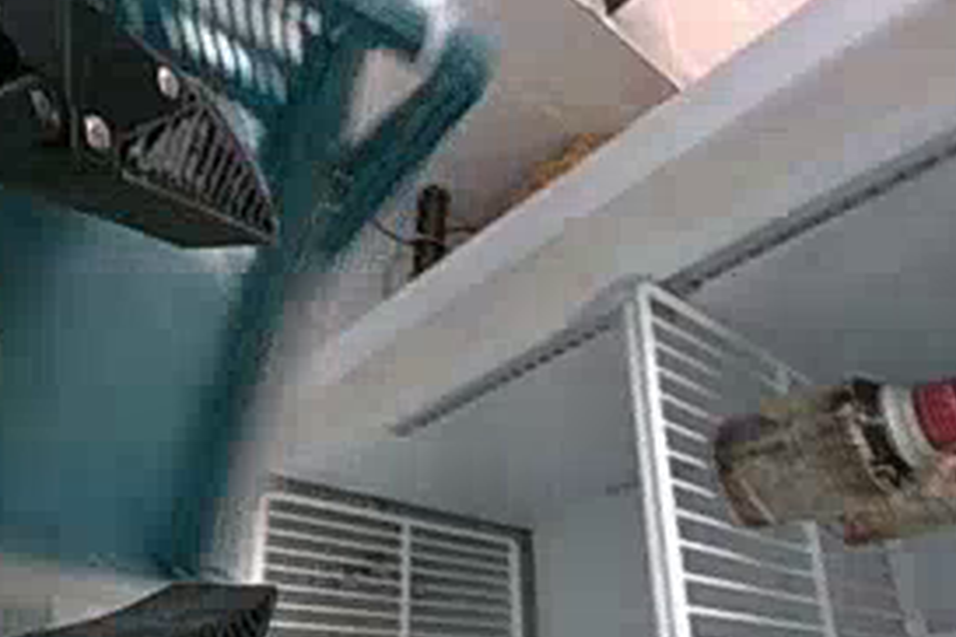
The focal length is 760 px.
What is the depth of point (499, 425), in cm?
65.2
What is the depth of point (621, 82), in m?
1.238
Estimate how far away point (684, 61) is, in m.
1.303
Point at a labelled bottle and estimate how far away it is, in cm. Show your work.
Pixel: (835, 446)
Opposite edges: (833, 391), (861, 503)
Size in pixels = sqrt((861 - 833)^2 + (503 - 391)^2) = 115 px
True size: about 6.0 cm
Depth = focal length * true size / size in pixels = 760 * 6.0 / 115 = 39.7 cm
